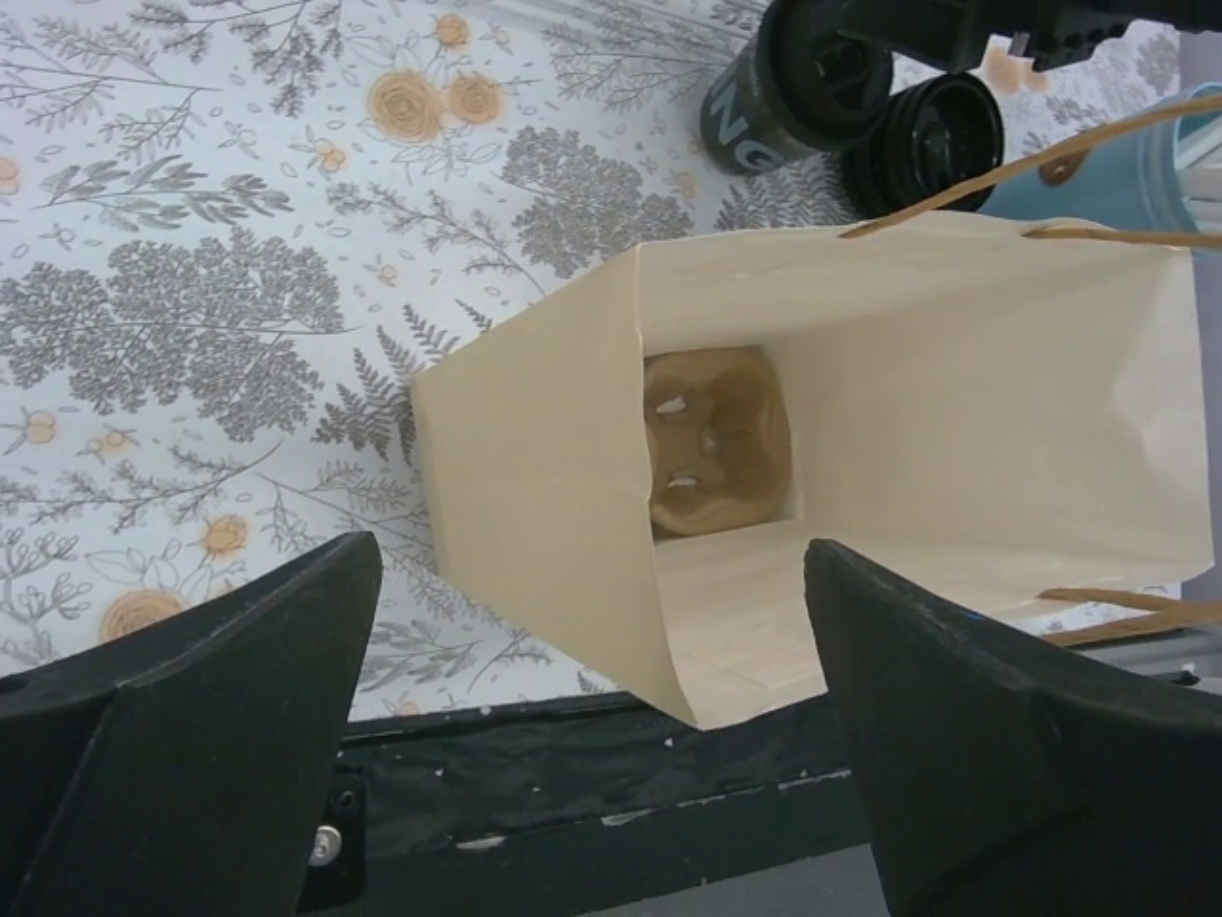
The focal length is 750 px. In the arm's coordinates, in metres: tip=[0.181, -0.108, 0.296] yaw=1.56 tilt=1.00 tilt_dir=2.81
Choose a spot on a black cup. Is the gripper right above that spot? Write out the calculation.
Black cup: at (804, 90)
Going straight down, the gripper lands at: (366, 521)
Gap right in the image ≈ 0.204 m
Gap up in the image ≈ 0.229 m
Image right, in the arm's axes = (cos(yaw), sin(yaw)) = (cos(1.56), sin(1.56)) = (0.011, 1.000)
Image up, in the arm's axes = (-sin(yaw), cos(yaw)) = (-1.000, 0.011)
Move = gap right × image right + gap up × image up = 0.204 × (0.011, 1.000) + 0.229 × (-1.000, 0.011) = (-0.227, 0.207) m
New position = tip + move = (0.181, -0.108) + (-0.227, 0.207) = (-0.046, 0.099) m
Length of the move = √((-0.227)² + 0.207²) = 0.307 m
Lined up (within 0.02 m)? 0.307 ≥ 0.02, so no
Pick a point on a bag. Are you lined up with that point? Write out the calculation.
Bag: at (990, 381)
Going straight down, the gripper lands at: (366, 521)
Gap right in the image ≈ 0.224 m
Gap up in the image ≈ 0.062 m
Image right, in the arm's axes = (cos(yaw), sin(yaw)) = (cos(1.56), sin(1.56)) = (0.011, 1.000)
Image up, in the arm's axes = (-sin(yaw), cos(yaw)) = (-1.000, 0.011)
Move = gap right × image right + gap up × image up = 0.224 × (0.011, 1.000) + 0.062 × (-1.000, 0.011) = (-0.060, 0.225) m
New position = tip + move = (0.181, -0.108) + (-0.060, 0.225) = (0.121, 0.117) m
Length of the move = √((-0.060)² + 0.225²) = 0.233 m
Lined up (within 0.02 m)? 0.233 ≥ 0.02, so no
